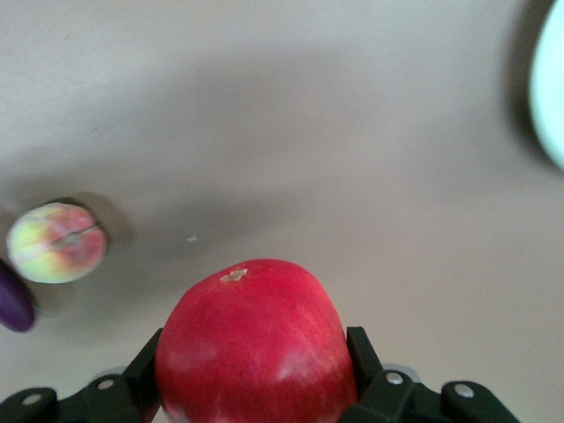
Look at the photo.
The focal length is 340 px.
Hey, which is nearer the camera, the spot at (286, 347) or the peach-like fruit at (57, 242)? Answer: The spot at (286, 347)
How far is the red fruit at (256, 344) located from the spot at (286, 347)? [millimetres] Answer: 9 mm
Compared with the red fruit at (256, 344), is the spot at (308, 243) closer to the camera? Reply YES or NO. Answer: NO
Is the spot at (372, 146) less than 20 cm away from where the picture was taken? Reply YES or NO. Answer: NO
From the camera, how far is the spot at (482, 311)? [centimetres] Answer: 38 cm
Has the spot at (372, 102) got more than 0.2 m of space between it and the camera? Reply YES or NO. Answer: YES
